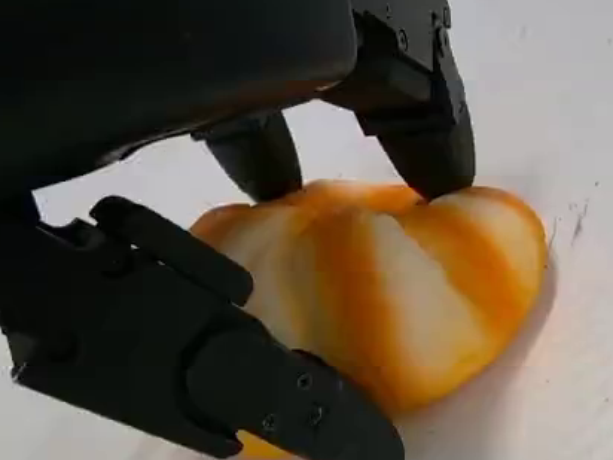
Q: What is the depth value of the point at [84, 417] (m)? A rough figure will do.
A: 0.21 m
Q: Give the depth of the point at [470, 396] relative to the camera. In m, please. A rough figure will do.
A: 0.14 m
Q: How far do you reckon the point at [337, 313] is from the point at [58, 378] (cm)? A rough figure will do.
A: 6 cm
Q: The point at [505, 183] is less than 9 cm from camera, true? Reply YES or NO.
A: NO
